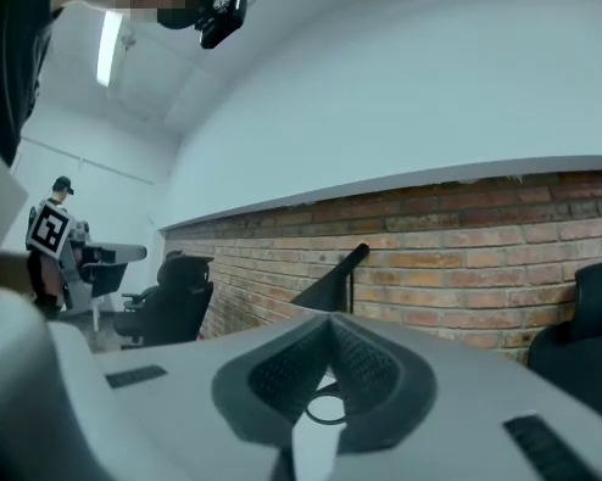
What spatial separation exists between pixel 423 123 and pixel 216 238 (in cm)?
143.0

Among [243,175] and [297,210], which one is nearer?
[297,210]

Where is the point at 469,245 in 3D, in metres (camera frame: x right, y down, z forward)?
(0.480, 0.025, 0.402)

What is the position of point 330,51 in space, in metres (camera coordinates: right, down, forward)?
(0.132, -1.051, 0.716)

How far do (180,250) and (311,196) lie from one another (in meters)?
1.90

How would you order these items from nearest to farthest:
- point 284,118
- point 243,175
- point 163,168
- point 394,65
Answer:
point 394,65 → point 284,118 → point 243,175 → point 163,168

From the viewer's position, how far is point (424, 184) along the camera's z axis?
463mm

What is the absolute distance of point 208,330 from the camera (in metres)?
1.28

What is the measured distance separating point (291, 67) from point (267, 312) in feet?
4.91

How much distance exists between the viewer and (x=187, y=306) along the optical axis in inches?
31.81

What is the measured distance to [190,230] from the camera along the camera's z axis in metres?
1.83

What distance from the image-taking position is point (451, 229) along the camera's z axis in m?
0.44

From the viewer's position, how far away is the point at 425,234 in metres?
0.49

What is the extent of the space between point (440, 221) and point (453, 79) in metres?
0.47

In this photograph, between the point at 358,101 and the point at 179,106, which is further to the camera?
the point at 179,106

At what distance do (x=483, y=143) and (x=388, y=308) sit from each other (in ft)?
1.82

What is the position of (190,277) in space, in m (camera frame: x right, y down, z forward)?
(-0.524, 0.178, 0.826)

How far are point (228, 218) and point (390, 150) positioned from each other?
1.14m

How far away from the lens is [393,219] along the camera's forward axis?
565mm

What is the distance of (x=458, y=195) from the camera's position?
43.1 centimetres

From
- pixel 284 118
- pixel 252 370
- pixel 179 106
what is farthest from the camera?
pixel 179 106

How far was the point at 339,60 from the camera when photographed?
0.66 metres

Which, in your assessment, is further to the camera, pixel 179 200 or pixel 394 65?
pixel 179 200
